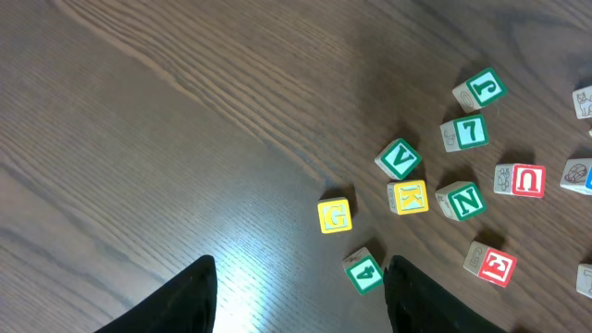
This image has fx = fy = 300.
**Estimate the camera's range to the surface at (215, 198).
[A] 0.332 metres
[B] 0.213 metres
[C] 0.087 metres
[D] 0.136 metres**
A

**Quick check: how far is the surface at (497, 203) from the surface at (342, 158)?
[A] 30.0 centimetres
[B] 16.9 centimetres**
B

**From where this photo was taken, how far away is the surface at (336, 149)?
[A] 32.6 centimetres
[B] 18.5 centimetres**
A

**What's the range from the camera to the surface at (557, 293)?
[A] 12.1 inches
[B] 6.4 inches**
A

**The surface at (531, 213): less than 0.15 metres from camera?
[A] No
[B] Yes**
A

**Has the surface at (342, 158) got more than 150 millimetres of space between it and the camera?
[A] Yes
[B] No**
A

